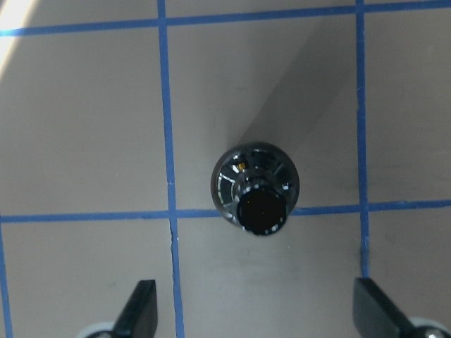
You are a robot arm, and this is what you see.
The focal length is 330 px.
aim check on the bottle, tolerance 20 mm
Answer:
Nope
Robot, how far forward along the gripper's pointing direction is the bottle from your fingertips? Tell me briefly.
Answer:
58 mm forward.
